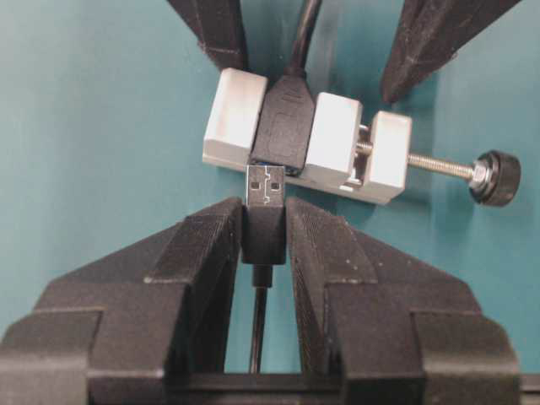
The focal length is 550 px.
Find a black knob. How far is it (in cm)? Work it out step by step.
Pixel: (498, 191)
Endpoints: (489, 205), (503, 153)
Size in the image = sqrt((503 - 489)**2 + (205 - 153)**2) = 54 px
True size ~ 1.7 cm
Depth = focal length * true size / size in the image = 550 * 1.7 / 54 = 17.3 cm
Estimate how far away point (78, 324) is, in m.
0.07
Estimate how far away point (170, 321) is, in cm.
7.3
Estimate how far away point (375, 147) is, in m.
0.17
